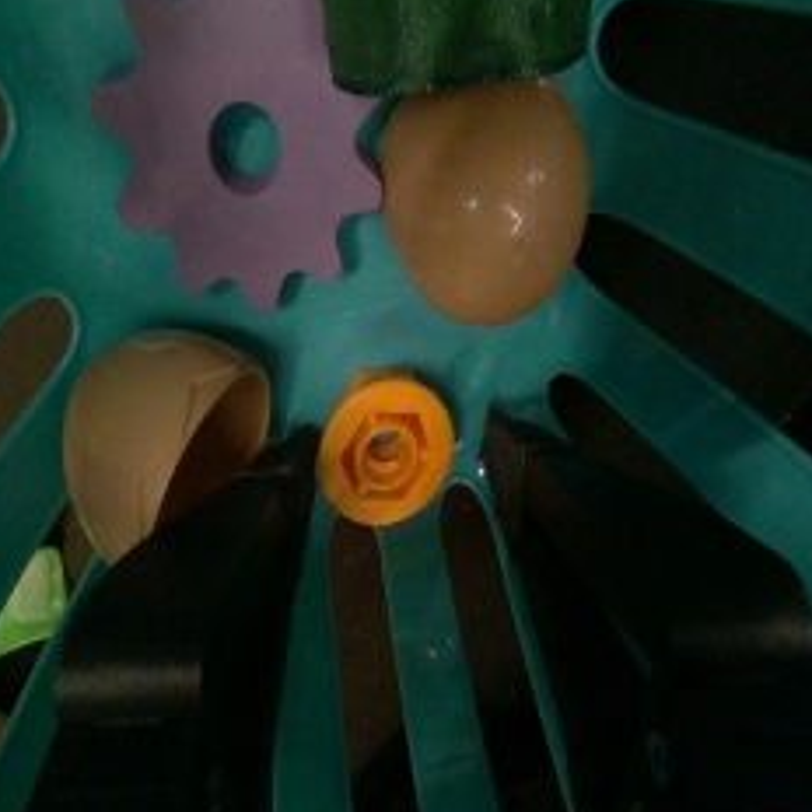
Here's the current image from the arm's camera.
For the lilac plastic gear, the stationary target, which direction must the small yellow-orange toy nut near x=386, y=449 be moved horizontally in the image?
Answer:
left
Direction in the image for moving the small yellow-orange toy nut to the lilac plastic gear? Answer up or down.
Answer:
up
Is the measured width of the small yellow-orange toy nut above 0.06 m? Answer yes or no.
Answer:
no
